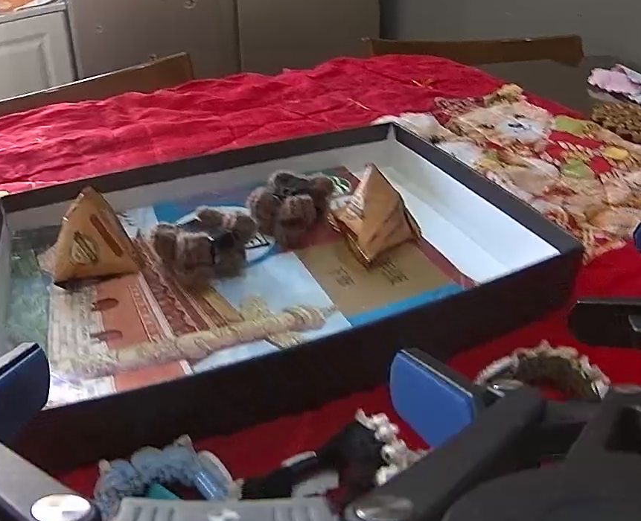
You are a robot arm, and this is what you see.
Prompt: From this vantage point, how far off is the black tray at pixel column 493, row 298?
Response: About 10.6 inches from the camera.

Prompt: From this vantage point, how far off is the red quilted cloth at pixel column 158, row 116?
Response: About 22.5 inches from the camera.

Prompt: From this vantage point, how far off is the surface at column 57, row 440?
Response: About 7.8 inches from the camera.

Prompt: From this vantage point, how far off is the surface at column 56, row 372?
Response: About 9.8 inches from the camera.

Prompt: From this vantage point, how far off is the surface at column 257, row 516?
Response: About 2.4 inches from the camera.

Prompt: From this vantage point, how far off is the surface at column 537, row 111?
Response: About 22.8 inches from the camera.

